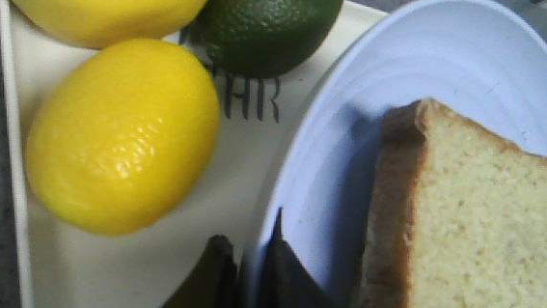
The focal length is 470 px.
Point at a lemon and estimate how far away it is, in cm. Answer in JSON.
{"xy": [121, 143], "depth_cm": 14.5}
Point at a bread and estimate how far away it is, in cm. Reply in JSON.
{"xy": [459, 292], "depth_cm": 14.0}
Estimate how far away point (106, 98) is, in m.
0.147
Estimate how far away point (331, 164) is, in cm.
16.3
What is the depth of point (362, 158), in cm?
17.2
